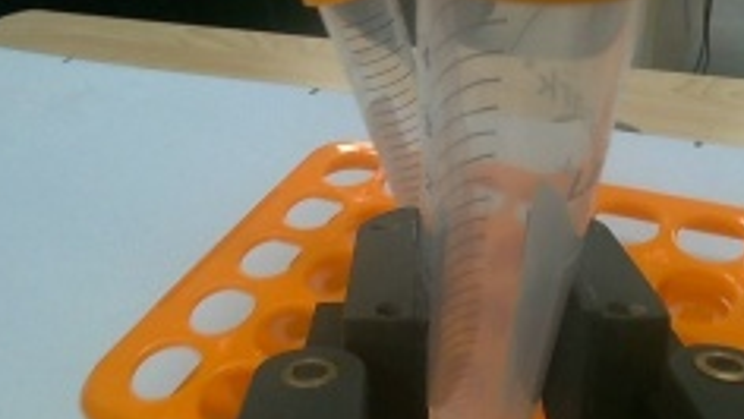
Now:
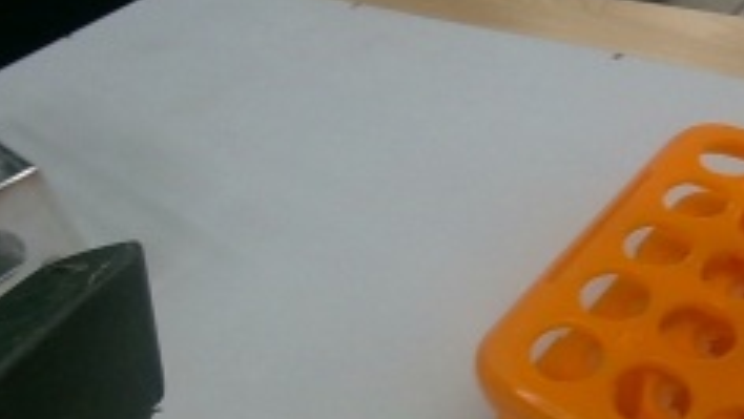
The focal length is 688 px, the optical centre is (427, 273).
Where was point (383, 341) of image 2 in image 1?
[49, 394]
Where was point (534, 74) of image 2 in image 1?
[237, 113]
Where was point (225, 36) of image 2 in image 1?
out of view
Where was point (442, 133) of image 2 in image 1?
[140, 178]
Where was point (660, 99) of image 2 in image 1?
[349, 126]
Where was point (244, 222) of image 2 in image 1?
out of view
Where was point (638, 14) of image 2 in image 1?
hidden
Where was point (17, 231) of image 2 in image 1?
out of view
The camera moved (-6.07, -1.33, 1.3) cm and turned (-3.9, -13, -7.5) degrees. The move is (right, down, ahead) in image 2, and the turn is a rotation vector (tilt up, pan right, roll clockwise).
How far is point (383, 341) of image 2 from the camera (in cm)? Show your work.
Match in image 1: (49, 394)
Lens distortion: small
Corrected for the turn = (49, 394) rotated by (3.9, 13, 7.5) degrees = (226, 302)
Disparity in x = 226 - 383 = -157 px
Pixels from centre = 226 - 427 = -201 px
Depth = (focal length * move right - pixels from centre * move ahead) / disparity = (688 * (-6.07) - (-201) * 1.3) / (-157) = (-4176.16 - (-261.3)) / (-157) = -3914.86 / (-157) = 24.9 cm
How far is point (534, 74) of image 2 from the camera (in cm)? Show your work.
Match in image 1: (237, 113)
Lens distortion: small
Corrected for the turn = (237, 113) rotated by (3.9, 13, 7.5) degrees = (420, 56)
Disparity in x = 420 - 534 = -114 px
Pixels from centre = 420 - 427 = -7 px
Depth = (focal length * move right - pixels from centre * move ahead) / disparity = (688 * (-6.07) - (-7) * 1.3) / (-114) = (-4176.16 - (-9.1)) / (-114) = -4167.06 / (-114) = 36.6 cm
